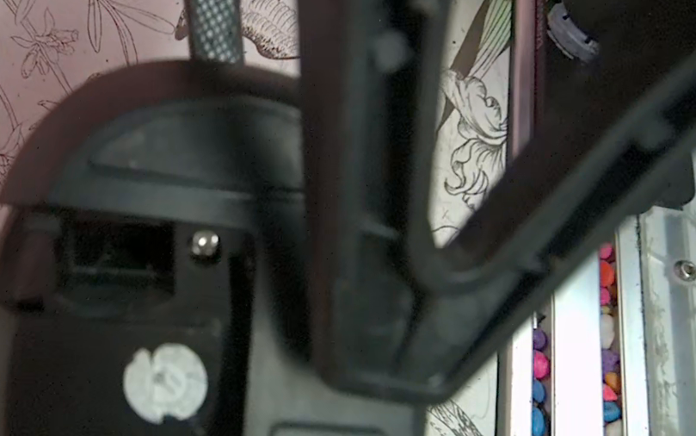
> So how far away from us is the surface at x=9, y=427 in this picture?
approx. 6.8 centimetres
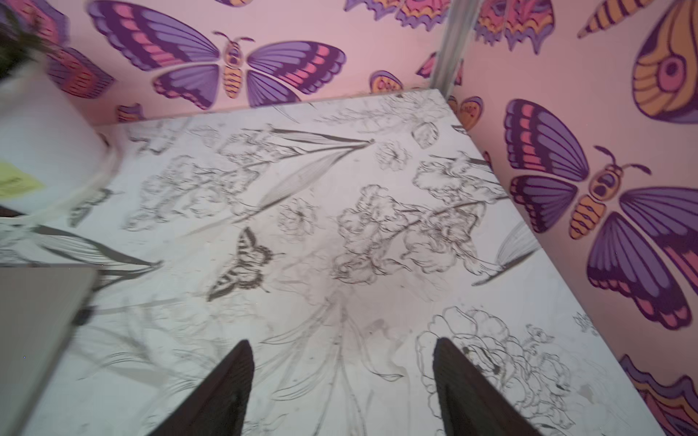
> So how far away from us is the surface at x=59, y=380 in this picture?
approx. 23.0 centimetres
